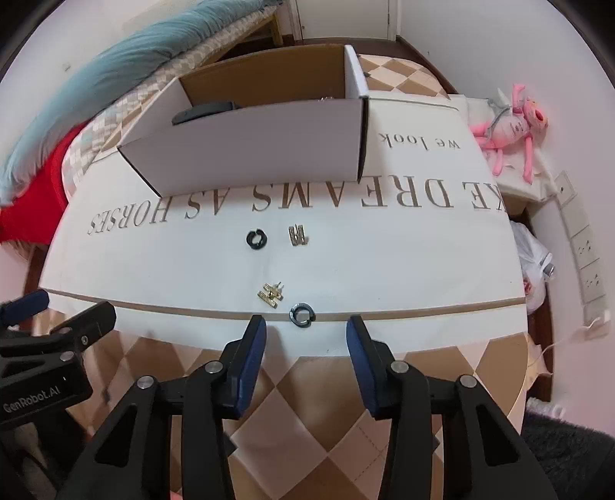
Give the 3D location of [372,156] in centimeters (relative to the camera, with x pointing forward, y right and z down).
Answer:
(17.7, 5.5, -8.7)

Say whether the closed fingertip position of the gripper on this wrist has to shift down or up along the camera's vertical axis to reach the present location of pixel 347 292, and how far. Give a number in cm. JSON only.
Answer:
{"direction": "up", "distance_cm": 1.8}

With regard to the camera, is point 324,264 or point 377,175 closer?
point 324,264

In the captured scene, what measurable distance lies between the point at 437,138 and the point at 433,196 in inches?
3.15

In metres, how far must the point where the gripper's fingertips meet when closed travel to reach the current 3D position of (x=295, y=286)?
0.027

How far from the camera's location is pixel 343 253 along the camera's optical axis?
14.7 centimetres

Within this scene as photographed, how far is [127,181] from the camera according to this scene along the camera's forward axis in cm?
21.3

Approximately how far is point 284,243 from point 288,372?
0.265ft

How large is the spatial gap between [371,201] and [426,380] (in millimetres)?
126

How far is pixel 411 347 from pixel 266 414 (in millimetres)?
91

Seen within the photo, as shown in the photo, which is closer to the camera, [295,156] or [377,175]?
[295,156]

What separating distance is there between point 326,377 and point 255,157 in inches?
5.72

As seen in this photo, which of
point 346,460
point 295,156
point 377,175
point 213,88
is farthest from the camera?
point 213,88

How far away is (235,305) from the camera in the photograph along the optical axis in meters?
0.142

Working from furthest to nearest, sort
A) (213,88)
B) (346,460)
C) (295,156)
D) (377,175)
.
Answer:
(213,88)
(377,175)
(295,156)
(346,460)

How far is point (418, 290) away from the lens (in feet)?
0.435

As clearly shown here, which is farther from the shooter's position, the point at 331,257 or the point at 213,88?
the point at 213,88

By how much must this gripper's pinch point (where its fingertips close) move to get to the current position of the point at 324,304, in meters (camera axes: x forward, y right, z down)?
(0.007, 0.010, -0.012)

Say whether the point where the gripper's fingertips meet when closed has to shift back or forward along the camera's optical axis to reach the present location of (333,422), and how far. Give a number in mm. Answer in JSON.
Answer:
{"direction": "back", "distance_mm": 19}

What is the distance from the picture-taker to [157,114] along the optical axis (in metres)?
0.155

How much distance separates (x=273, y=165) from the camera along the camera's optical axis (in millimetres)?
156

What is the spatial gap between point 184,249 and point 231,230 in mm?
41

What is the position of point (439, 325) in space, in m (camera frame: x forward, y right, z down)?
(0.123, 0.081, 0.038)

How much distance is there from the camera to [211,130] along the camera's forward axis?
123mm

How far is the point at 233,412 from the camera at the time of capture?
0.064 metres

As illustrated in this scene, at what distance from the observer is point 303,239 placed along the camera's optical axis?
0.153 metres

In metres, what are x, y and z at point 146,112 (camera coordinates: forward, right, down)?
(0.142, -0.140, -0.131)
